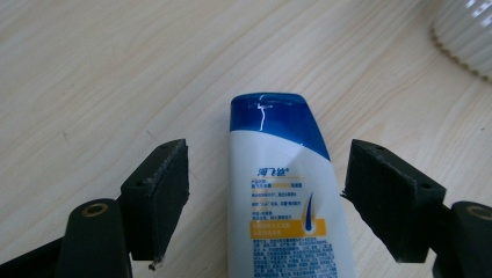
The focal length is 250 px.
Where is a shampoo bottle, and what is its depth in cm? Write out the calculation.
Position in the image: (290, 196)
Opposite edges: (229, 185), (337, 185)
Size in pixels = 337 − 229 = 108 px
Real size ≈ 5.1 cm
Depth = focal length × real size ÷ size in pixels = 250 × 5.1 ÷ 108 = 11.8 cm
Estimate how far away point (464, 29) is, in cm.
16.0
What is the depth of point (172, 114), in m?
0.162
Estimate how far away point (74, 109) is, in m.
0.161
